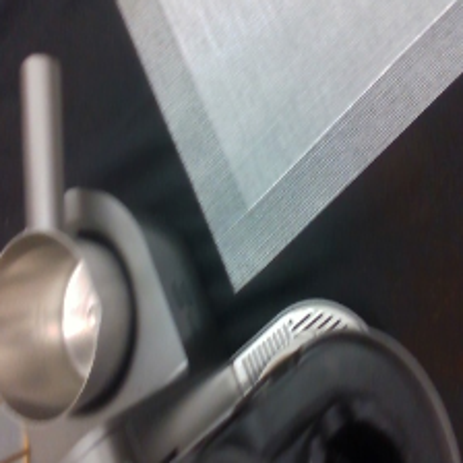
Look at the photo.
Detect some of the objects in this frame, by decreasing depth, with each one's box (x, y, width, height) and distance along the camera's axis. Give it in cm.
1. gray placemat: [118, 0, 345, 289]; 52.0 cm
2. metal saucepan: [0, 56, 130, 364]; 44.9 cm

